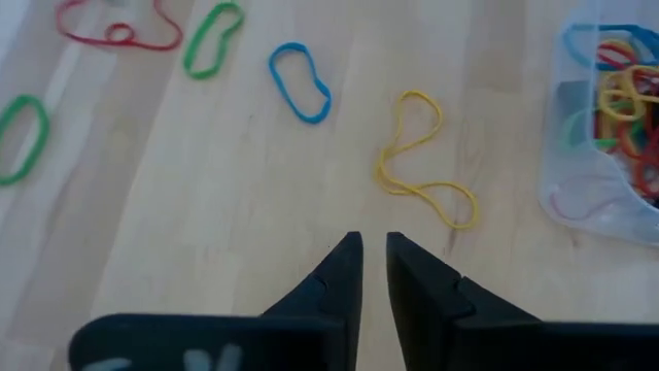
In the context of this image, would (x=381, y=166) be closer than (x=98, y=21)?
Yes

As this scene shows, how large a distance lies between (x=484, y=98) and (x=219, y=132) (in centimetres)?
20.8

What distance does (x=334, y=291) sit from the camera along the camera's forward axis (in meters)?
0.066

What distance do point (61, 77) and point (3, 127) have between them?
0.182 feet

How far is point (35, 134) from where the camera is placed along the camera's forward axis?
0.253m

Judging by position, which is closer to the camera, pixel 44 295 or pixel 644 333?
pixel 644 333

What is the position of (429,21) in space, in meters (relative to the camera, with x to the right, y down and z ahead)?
(0.082, -0.142, 0.280)

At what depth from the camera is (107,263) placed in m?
0.230

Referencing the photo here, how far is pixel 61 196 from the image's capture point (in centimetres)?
24.1

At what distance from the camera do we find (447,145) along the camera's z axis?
0.826 ft

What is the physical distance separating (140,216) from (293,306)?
0.722 feet

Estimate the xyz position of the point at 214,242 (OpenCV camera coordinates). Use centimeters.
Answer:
(-8.3, 3.7, 23.3)

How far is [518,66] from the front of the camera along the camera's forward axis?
0.883 ft

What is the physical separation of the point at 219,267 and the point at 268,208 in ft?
0.170

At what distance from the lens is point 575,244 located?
23.4 centimetres

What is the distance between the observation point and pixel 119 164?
9.73 inches

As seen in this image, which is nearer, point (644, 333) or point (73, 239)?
point (644, 333)

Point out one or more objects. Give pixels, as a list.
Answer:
- yellow band (383, 163)
- blue band (300, 83)
